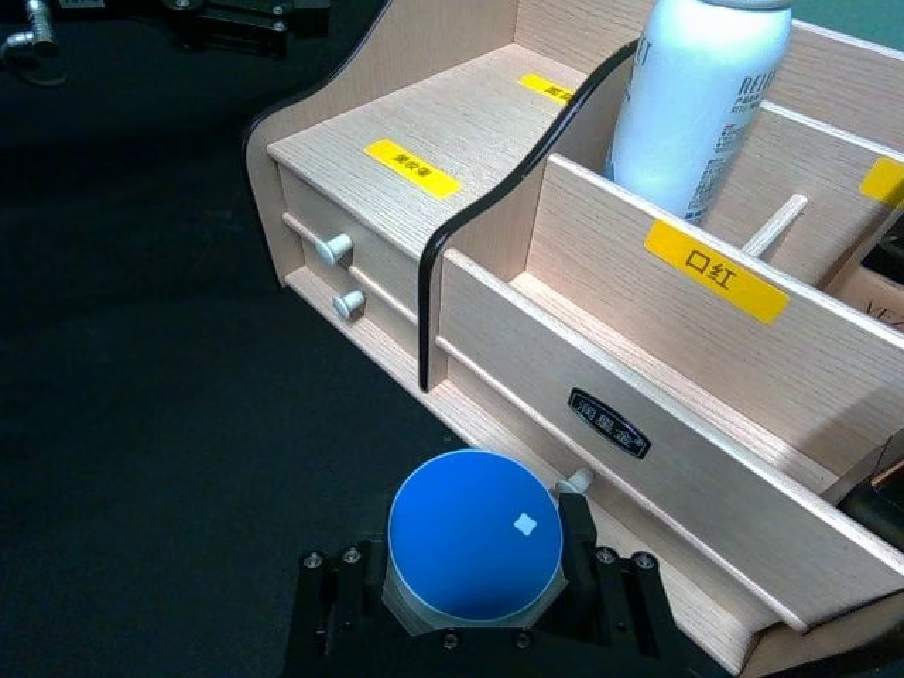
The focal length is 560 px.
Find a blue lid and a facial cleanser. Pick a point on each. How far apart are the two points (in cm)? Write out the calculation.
Blue lid: pixel (475, 528), depth ≈ 16.9 cm
Facial cleanser: pixel (699, 99), depth ≈ 17.2 cm
Gap across the image ≈ 15.0 cm
Depth gap = 17.2 − 16.9 = 0.3 cm
Total distance = √(gap across the image² + depth gap²) = √(15.0² + 0.3²) = 15.0 cm
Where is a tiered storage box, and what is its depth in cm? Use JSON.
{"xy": [466, 127], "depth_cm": 26.5}
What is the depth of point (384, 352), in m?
0.274
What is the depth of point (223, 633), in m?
0.197
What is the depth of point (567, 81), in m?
0.299
